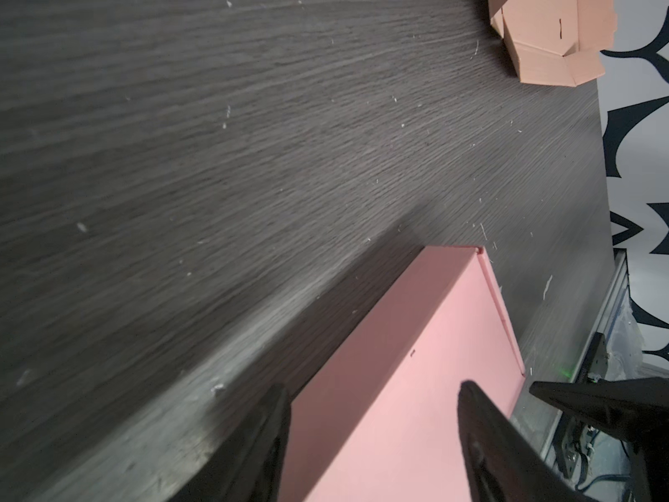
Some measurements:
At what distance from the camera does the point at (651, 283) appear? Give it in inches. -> 18.5 inches
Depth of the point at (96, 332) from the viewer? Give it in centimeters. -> 10.3 centimeters
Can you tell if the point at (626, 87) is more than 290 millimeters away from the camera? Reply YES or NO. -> YES
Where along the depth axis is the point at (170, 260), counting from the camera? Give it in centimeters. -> 11.1 centimeters
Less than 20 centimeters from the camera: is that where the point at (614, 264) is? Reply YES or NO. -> NO
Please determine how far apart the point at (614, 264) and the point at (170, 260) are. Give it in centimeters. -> 66.0 centimeters
